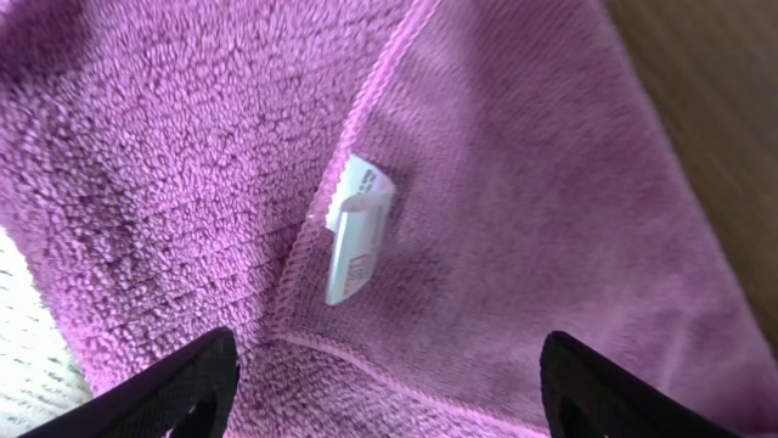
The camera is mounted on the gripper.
Prompt: Give the vector from the gripper fingertips to the white tag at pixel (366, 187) in inches, in the camera frame with x right, y down, z forward.
Response: [-0.2, -1.7, 0.7]

